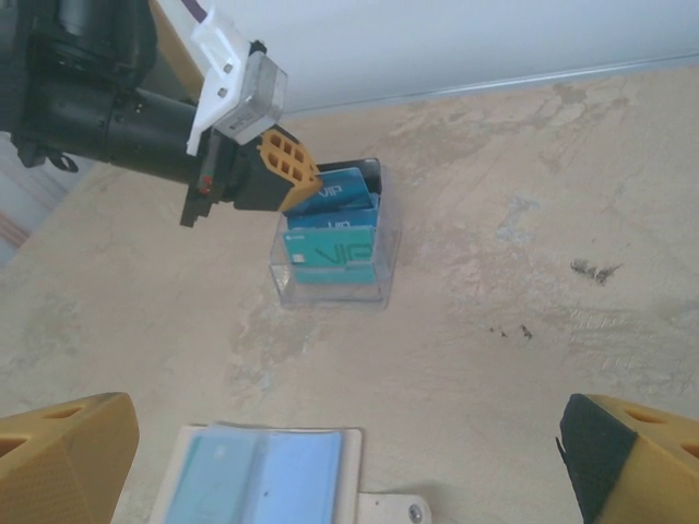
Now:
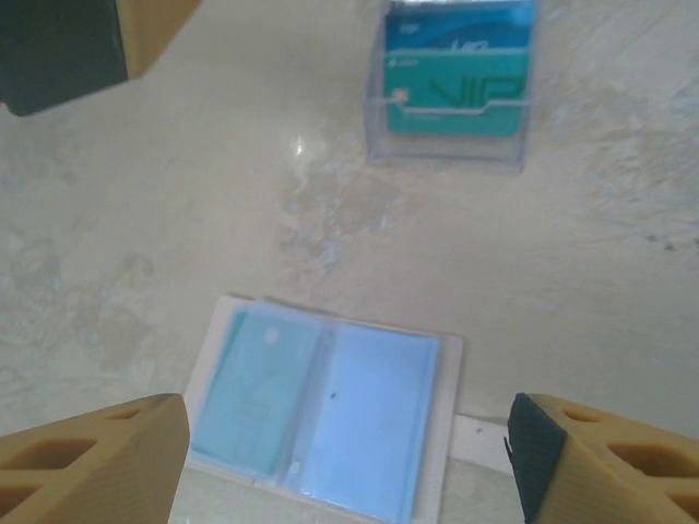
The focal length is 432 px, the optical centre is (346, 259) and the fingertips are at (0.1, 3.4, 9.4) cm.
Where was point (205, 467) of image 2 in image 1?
out of view
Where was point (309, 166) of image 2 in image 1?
[251, 315]
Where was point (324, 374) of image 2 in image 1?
[259, 477]
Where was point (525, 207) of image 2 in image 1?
[403, 322]
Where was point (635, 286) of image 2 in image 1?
[483, 367]
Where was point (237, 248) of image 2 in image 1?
[197, 386]
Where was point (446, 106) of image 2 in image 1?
[330, 264]
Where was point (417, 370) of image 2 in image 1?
[327, 460]
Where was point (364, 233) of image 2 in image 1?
[290, 359]
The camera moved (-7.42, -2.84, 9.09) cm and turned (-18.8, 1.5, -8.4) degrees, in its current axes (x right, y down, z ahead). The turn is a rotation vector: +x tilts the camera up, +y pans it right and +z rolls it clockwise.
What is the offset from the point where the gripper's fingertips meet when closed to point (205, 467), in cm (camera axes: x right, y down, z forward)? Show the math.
Match in image 1: out of view, so can't triangulate
Depth ≈ 25.2 cm
Right of the camera ≈ -8.3 cm
Down from the camera ≈ 12.3 cm
From the fingertips = (right, down, depth) - fingertips = (-8.3, 12.3, 25.2) - (0.1, 3.4, 9.4) = (-8.4, 8.9, 15.8) cm
Between the fingers? no
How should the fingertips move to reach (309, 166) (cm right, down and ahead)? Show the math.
Match in image 1: (251, 315)
Lens distortion: small
With the camera's turn undone = (251, 315) rotated by (18.8, -1.5, 8.4) degrees = (241, 156)
Parallax in x = 241 - 309 = -68 px
Pixels from centre = 241 - 346 = -105 px
Depth = (focal length · move right - pixels from centre · move ahead) / parallax = (432 · (-7.42) - (-105) · 9.09) / (-68) = (-3205.44 - (-954.45)) / (-68) = -2250.99 / (-68) = 33.1 cm
Right of the camera = (x - centre x) · depth / focal length = (309 - 346) · 33.1 / 432 = -2.8 cm
Down from the camera = (y - centre y) · depth / focal length = (166 - 259) · 33.1 / 432 = -7.1 cm
From the fingertips = (right, down, depth) - fingertips = (-2.8, -7.1, 33.1) - (0.1, 3.4, 9.4) = (-2.9, -10.5, 23.7) cm
Between the fingers? no
